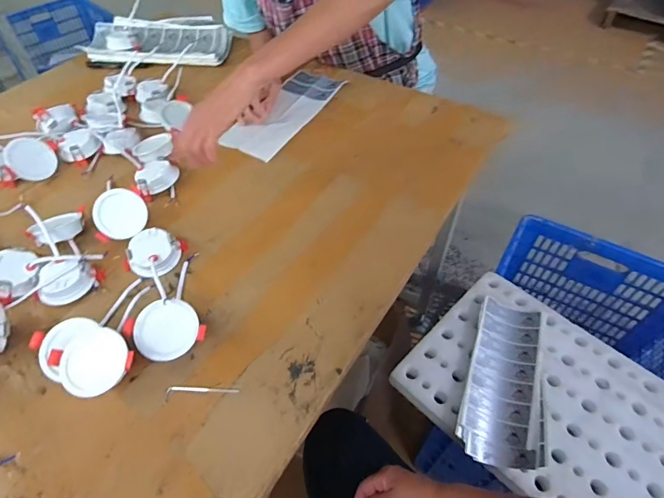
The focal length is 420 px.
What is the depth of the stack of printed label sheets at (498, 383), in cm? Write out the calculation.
Opposite edges: (493, 298), (492, 466)
Real size ≈ 33.1 cm
Size in the image = √((493 - 492)² + (466 - 298)²) = 168 px
Depth = focal length × real size / size in the image = 420 × 33.1 / 168 = 82.8 cm
